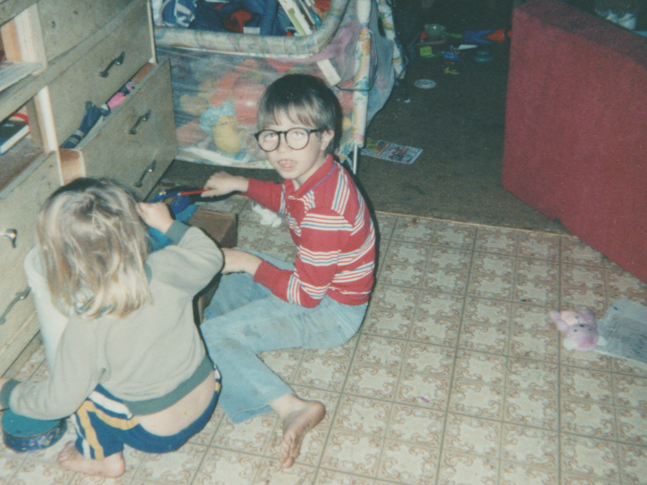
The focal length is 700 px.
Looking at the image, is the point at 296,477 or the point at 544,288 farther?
the point at 544,288

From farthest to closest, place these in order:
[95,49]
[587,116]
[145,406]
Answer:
[587,116] → [95,49] → [145,406]

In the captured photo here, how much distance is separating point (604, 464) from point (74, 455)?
4.17ft

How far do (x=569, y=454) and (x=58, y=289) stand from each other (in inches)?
49.2

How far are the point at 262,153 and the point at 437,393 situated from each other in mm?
1179

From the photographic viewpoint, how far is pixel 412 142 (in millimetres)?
3223

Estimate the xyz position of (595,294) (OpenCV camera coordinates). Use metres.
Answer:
(0.88, 0.17, 2.25)

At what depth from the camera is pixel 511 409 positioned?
184 centimetres

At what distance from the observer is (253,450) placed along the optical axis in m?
1.74

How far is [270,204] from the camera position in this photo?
2042mm

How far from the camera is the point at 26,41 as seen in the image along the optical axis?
5.39 feet

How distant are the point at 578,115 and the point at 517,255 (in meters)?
0.52

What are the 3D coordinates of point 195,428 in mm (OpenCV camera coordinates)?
(-296, 431, 1645)

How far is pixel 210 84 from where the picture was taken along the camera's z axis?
258 cm

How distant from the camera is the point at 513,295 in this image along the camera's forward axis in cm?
225

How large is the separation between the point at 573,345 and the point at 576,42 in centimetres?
97

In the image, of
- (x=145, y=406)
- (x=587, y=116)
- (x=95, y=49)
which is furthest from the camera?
(x=587, y=116)

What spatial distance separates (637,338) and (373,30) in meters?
1.46

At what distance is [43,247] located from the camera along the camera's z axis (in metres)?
1.35

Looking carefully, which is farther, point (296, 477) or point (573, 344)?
point (573, 344)

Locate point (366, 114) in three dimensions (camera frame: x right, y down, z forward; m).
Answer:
(0.17, -0.49, 2.67)

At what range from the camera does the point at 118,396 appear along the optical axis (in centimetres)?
151

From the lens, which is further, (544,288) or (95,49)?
(544,288)
